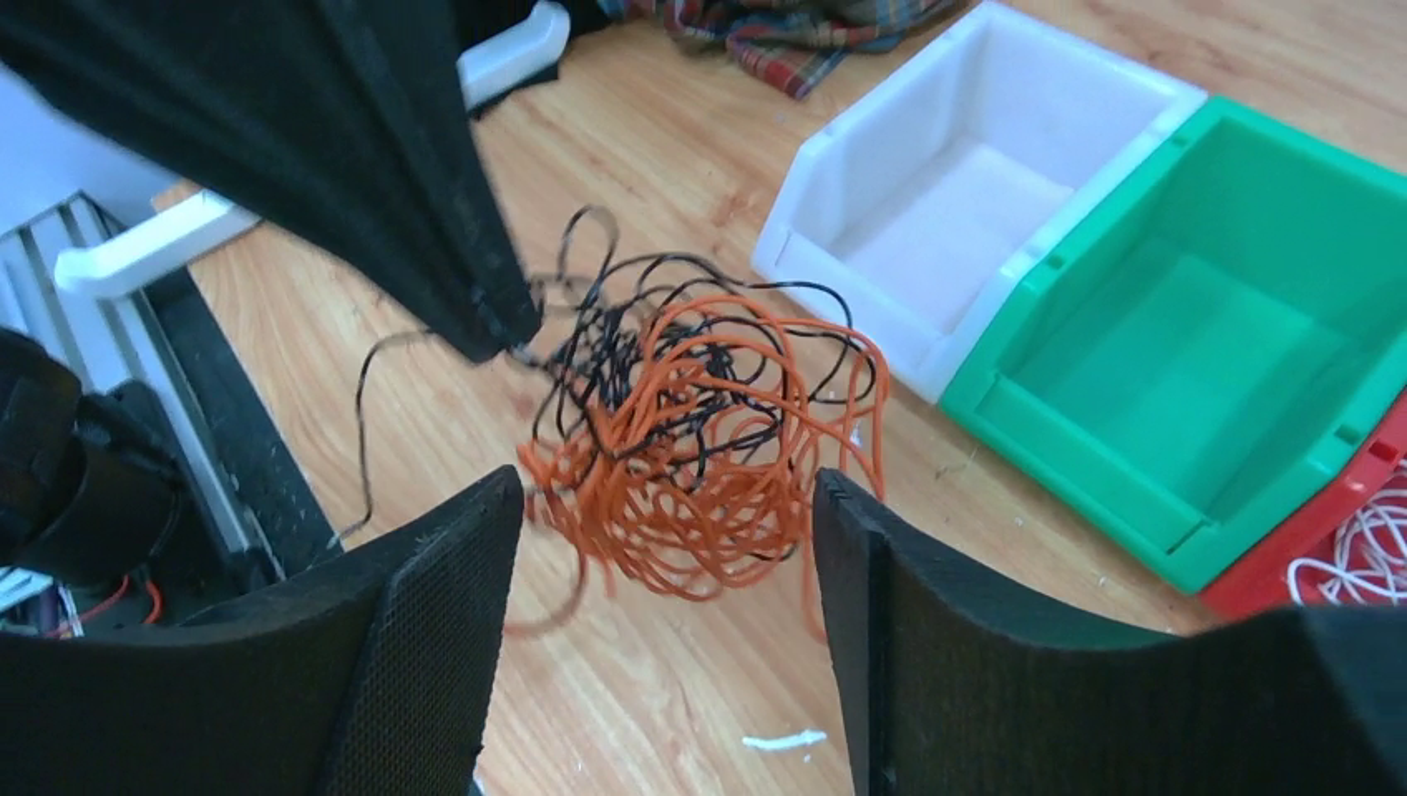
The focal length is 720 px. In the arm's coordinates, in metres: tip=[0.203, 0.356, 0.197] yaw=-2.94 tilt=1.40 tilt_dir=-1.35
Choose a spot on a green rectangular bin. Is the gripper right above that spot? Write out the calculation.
Green rectangular bin: at (1180, 380)
Going straight down, the gripper lands at: (740, 655)
Gap right in the image ≈ 0.214 m
Gap up in the image ≈ 0.119 m
Image right, in the arm's axes = (cos(yaw), sin(yaw)) = (cos(-2.94), sin(-2.94)) = (-0.980, -0.200)
Image up, in the arm's axes = (-sin(yaw), cos(yaw)) = (0.200, -0.980)
Move = gap right · image right + gap up · image up = 0.214 · (-0.980, -0.200) + 0.119 · (0.200, -0.980) = (-0.186, -0.159) m
Target = tip + move = (0.203, 0.356) + (-0.186, -0.159) = (0.017, 0.197) m
Length of the move = √((-0.186)² + (-0.159)²) = 0.245 m
Lined up (within 0.02 m)? 0.245 ≥ 0.02, so no
